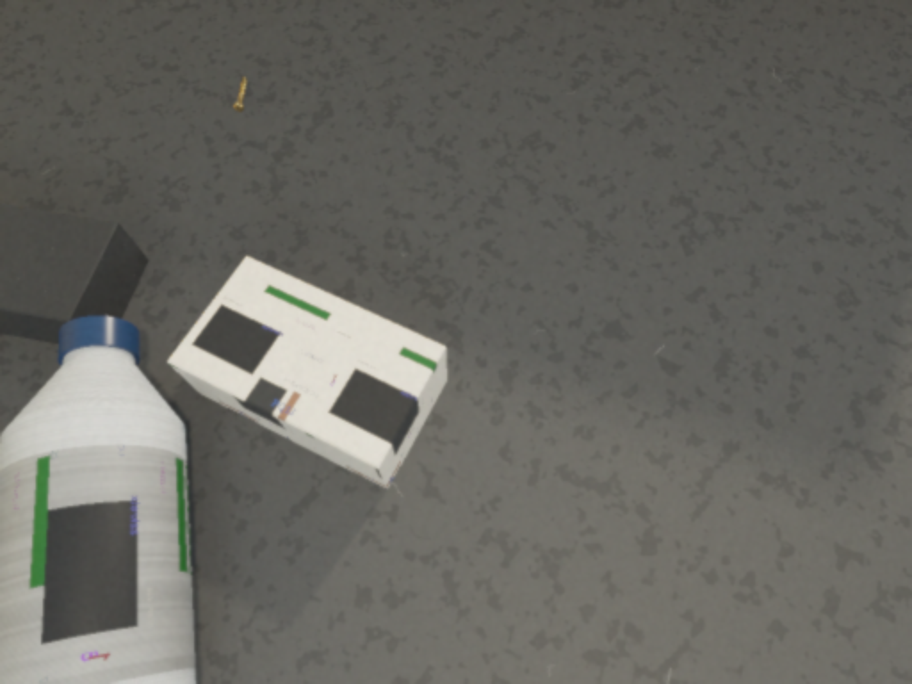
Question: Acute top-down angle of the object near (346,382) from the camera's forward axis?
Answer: 63°.

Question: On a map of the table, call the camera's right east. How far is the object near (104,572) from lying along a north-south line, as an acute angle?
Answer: 12°.

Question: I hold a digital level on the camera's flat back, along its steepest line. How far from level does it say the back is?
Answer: 25°.

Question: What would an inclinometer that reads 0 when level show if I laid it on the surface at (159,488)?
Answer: 66°.

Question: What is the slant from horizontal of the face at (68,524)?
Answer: 12°.

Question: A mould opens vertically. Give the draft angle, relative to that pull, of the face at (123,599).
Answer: 48°.

